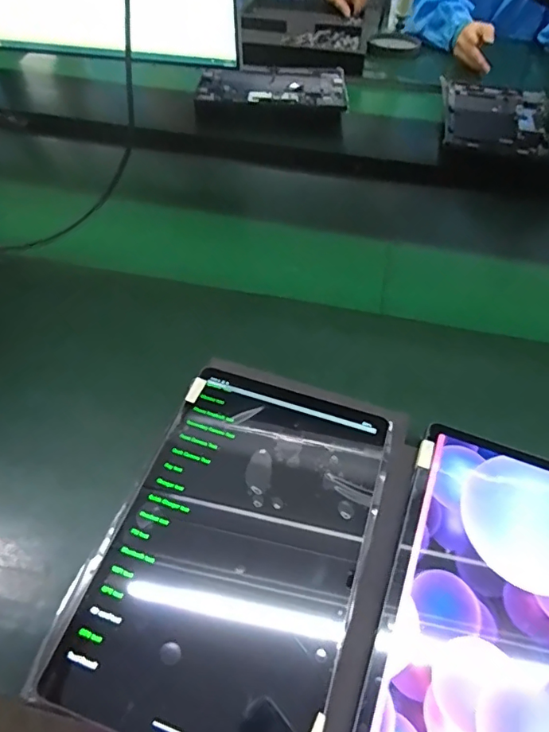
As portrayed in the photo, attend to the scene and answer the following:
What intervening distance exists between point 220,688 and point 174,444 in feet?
0.537

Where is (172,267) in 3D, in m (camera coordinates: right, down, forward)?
(-0.124, -0.119, 0.588)

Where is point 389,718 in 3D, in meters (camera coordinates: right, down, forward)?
(0.067, 0.204, 0.281)

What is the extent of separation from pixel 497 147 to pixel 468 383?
0.435 meters

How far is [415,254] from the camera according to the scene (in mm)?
570

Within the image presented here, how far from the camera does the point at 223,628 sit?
1.000ft

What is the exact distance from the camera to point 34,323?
0.495 m

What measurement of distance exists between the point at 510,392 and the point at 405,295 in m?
0.156

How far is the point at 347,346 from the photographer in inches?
18.30

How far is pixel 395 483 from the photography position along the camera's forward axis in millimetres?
368

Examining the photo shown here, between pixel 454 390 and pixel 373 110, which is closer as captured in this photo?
pixel 454 390

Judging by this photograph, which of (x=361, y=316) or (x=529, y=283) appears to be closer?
(x=361, y=316)

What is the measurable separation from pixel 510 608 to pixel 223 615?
0.186 meters

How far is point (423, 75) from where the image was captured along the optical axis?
1011mm

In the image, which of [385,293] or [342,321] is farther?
[385,293]

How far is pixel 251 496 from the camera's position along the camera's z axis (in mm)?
353

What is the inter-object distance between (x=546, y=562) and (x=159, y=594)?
0.859 ft

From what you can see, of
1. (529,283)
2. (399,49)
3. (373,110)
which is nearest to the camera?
(529,283)

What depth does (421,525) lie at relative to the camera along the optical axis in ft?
1.129

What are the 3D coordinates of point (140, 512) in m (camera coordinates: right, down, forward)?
(-0.094, 0.103, 0.342)

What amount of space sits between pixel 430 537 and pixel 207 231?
458 mm

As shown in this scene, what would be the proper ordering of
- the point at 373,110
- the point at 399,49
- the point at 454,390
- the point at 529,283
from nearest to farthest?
the point at 454,390 < the point at 529,283 < the point at 373,110 < the point at 399,49

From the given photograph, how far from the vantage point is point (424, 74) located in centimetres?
101.1
